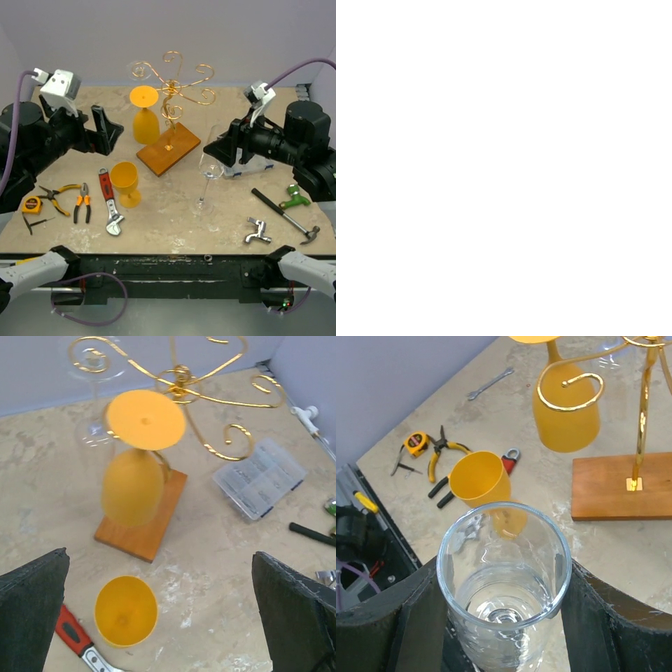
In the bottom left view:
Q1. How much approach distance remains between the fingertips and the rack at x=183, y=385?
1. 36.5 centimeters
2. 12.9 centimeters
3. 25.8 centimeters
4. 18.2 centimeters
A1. 3. 25.8 centimeters

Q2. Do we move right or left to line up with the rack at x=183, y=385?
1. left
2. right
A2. 2. right

